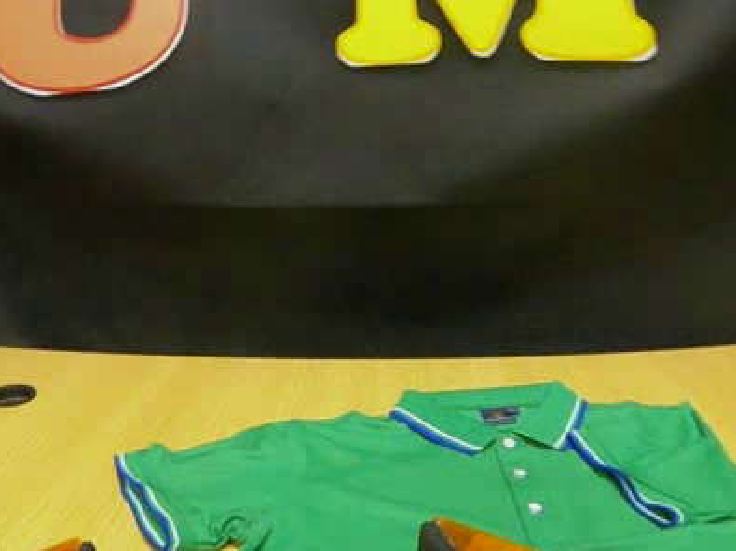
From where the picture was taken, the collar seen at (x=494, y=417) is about 47 centimetres away.
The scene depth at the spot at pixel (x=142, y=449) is 41 centimetres.
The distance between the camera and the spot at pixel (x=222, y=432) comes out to 47 centimetres.
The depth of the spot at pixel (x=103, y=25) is 59 centimetres.
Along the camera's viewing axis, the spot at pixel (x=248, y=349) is 70 centimetres out.
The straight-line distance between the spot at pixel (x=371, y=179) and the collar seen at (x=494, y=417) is 30 centimetres.
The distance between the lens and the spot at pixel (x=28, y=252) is 67 centimetres.
